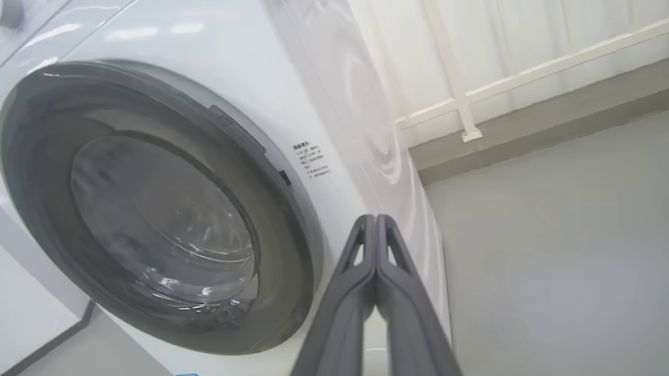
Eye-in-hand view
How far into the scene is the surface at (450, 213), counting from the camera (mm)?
977
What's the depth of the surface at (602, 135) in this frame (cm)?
93.7
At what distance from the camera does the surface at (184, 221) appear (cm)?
54.2
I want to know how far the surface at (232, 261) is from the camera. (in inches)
21.7
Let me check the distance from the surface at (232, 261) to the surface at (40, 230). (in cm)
29.4
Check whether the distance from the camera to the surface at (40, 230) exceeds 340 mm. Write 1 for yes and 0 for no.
1
